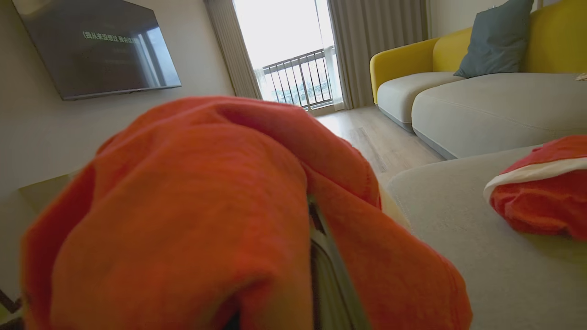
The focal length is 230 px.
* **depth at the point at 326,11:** 3.10 m
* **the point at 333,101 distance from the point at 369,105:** 0.57 m
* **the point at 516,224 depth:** 0.25 m
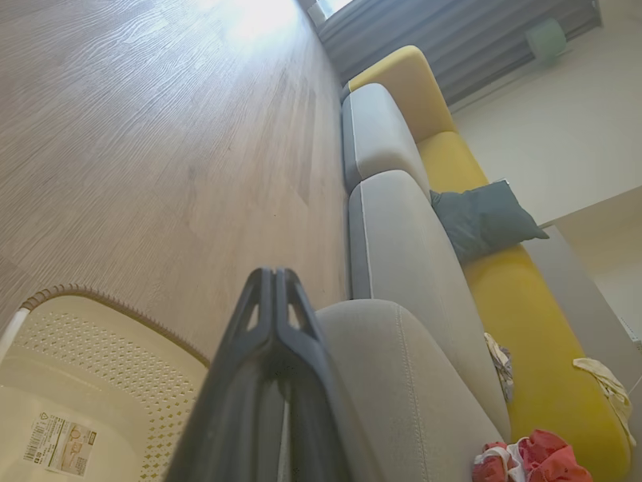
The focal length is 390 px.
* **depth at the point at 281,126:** 1.57 m
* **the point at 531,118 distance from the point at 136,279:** 3.17 m
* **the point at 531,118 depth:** 3.01 m
